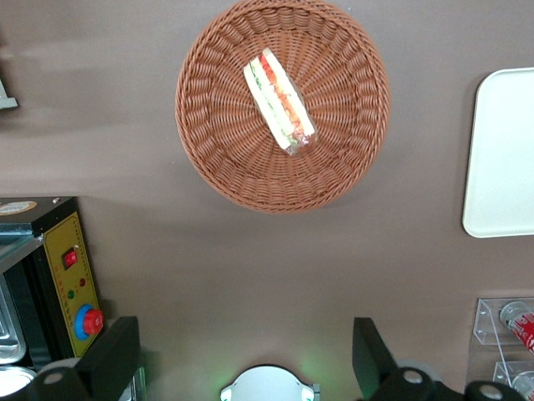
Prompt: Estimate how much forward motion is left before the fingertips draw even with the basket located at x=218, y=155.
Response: Around 0.407 m.

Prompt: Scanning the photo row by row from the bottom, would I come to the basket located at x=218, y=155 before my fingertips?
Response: No.

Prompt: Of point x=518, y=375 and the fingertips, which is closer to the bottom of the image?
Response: Point x=518, y=375.

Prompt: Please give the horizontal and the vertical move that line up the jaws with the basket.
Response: 0.073 m to the left, 0.063 m up.

